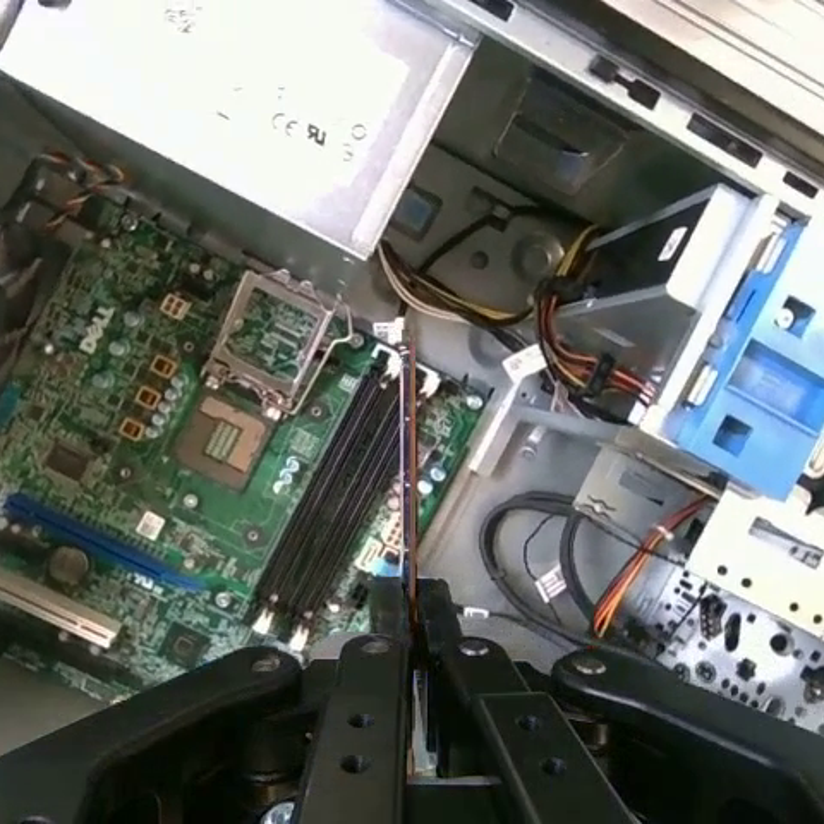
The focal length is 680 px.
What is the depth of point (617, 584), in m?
0.33
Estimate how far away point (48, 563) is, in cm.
35.5
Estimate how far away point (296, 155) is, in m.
0.21
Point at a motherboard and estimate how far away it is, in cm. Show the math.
Position in the image: (175, 498)
Edge pixels: (85, 690), (281, 274)
Span in the image = √((281 - 85)² + (690 - 274)²) = 460 px
Physical span ≈ 24.7 cm
Distance = focal length · physical span / span in the image = 680 · 24.7 / 460 = 36.5 cm
